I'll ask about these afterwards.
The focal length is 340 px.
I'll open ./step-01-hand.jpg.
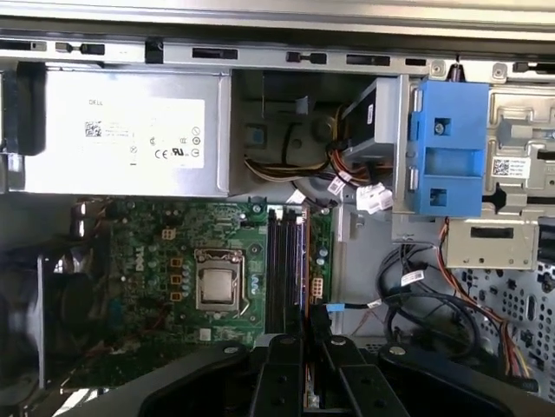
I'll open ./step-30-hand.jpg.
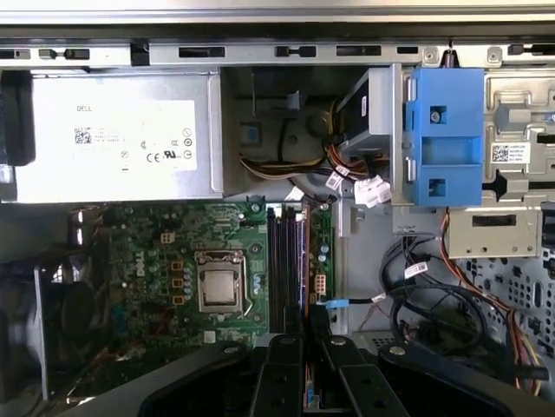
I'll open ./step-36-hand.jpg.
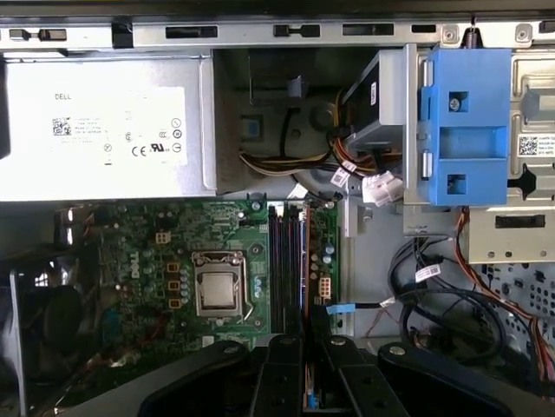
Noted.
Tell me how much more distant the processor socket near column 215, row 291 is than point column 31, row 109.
15.0 cm

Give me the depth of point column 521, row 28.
17.9 cm

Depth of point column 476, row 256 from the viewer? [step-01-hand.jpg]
22.2 cm

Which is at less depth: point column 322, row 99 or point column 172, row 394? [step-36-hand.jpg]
Point column 172, row 394

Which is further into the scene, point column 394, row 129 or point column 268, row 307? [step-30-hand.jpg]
Point column 268, row 307

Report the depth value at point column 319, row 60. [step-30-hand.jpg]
20.1 cm

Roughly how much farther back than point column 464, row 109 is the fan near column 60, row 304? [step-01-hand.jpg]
4.0 cm

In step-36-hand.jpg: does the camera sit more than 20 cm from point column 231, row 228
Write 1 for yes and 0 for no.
1

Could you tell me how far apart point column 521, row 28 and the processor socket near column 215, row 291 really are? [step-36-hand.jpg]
30.5 cm

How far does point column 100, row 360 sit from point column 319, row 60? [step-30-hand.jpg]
34.4 cm

